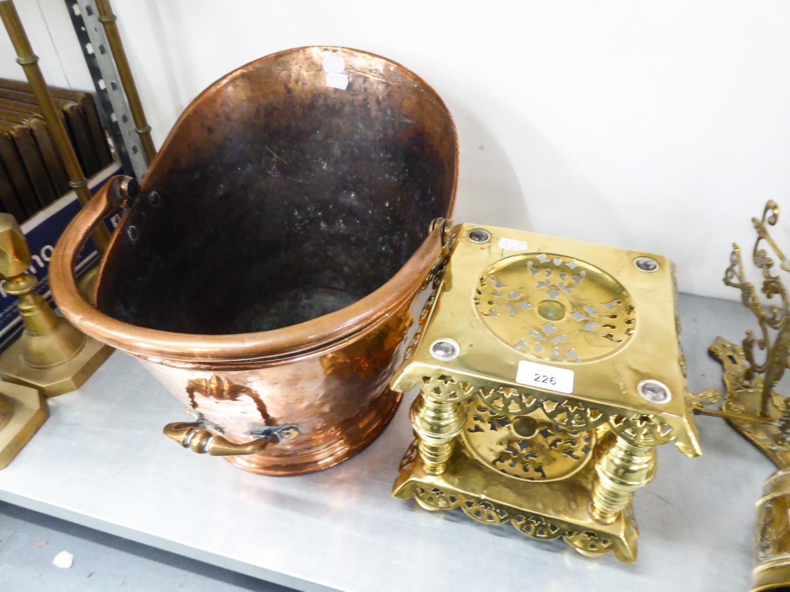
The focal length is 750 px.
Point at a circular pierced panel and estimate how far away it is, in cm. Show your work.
Pixel: (554, 307)
Opposite edges: (477, 290), (635, 326)
Size in pixels = √((635 − 477)² + (326 − 290)²) = 162 px
Real size ≈ 13.0 cm
Distance = focal length × real size ÷ size in pixels = 750 × 13.0 ÷ 162 = 60.2 cm
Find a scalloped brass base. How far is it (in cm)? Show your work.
Pixel: (518, 503)
Opposite edges: (402, 470), (637, 536)
Size in pixels = √((637 − 402)² + (536 − 470)²) = 244 px
Real size ≈ 21.4 cm
Distance = focal length × real size ÷ size in pixels = 750 × 21.4 ÷ 244 = 65.8 cm
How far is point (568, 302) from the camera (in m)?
0.608
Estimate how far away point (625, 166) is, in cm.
80.1
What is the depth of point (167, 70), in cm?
87.0
